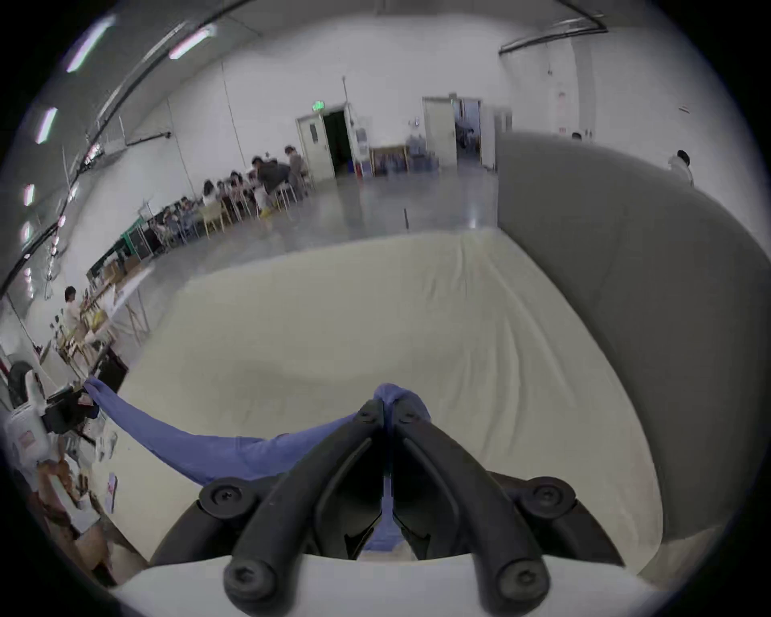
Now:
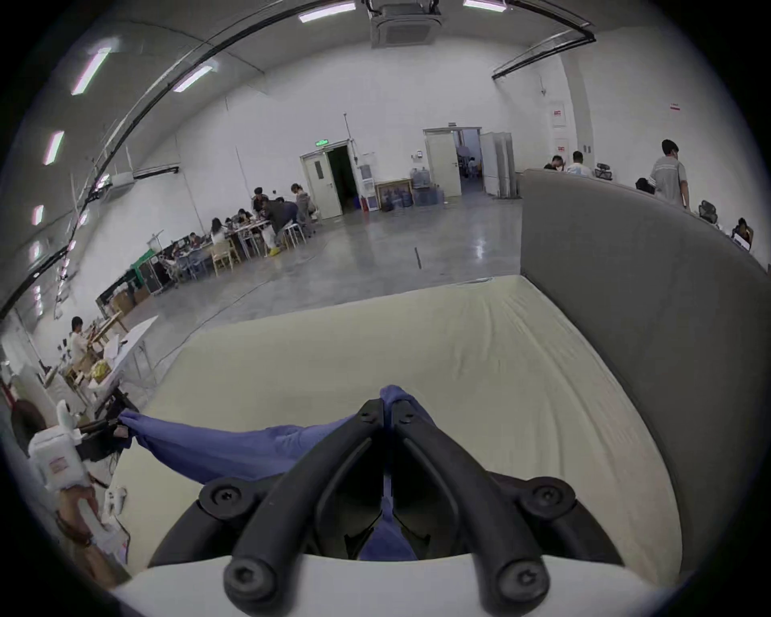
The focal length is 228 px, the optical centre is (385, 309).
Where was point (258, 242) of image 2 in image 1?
[250, 203]
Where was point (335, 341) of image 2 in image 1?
[320, 275]
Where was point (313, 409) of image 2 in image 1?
[296, 328]
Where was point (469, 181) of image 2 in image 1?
[466, 152]
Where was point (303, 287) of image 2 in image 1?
[294, 244]
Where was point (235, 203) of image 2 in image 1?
[228, 165]
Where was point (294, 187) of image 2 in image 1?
[288, 149]
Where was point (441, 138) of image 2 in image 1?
[440, 107]
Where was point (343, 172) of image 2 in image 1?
[339, 137]
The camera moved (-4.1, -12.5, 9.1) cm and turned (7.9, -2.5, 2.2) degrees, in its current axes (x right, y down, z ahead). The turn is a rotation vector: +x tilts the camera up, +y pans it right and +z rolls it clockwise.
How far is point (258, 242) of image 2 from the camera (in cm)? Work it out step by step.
Match in image 1: (250, 203)
Lens distortion: too large to triangulate
Depth by eye ≈ 481.1 cm
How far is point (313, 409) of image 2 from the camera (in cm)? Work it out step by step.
Match in image 1: (296, 328)
Lens distortion: too large to triangulate
Depth by eye ≈ 61.3 cm
